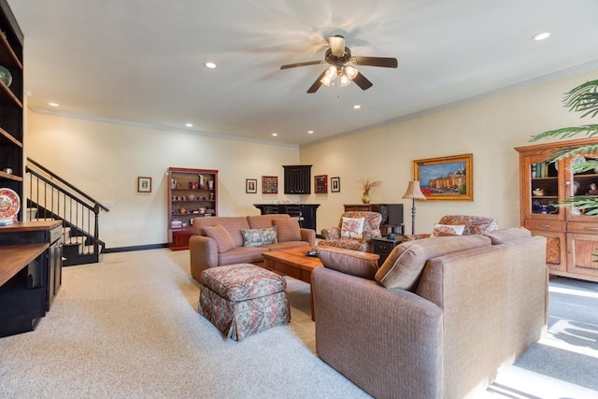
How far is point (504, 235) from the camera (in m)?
2.07
